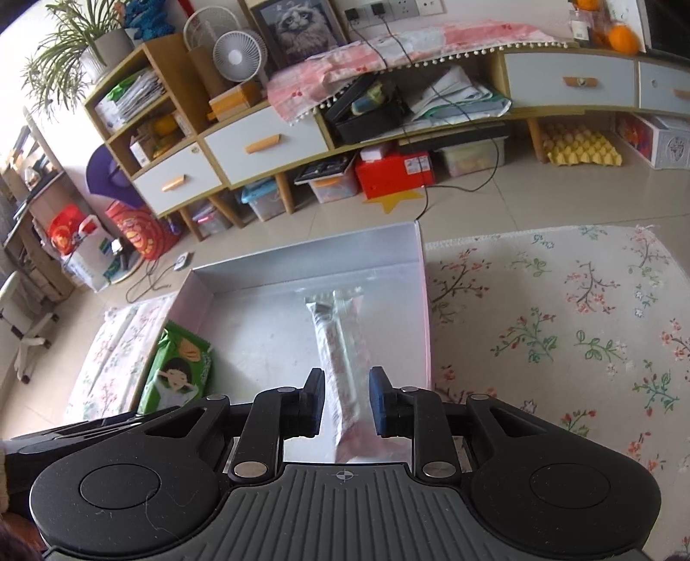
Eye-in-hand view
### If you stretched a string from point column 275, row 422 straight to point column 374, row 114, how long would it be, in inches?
33.7 in

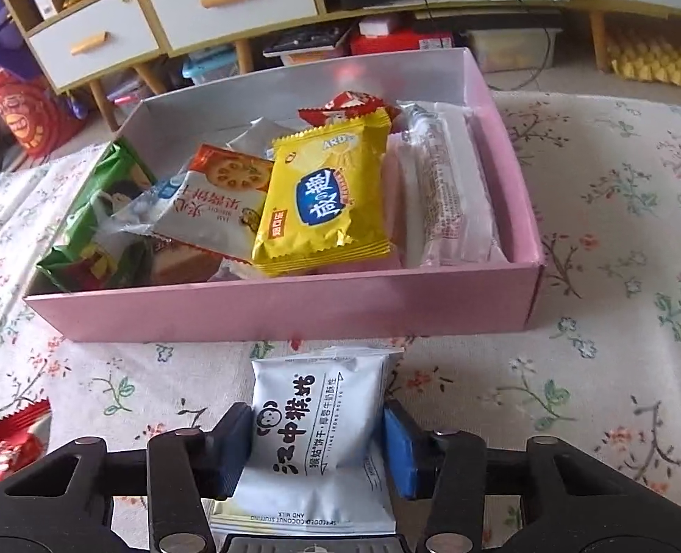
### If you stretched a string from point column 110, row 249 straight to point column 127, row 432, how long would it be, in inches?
3.7 in

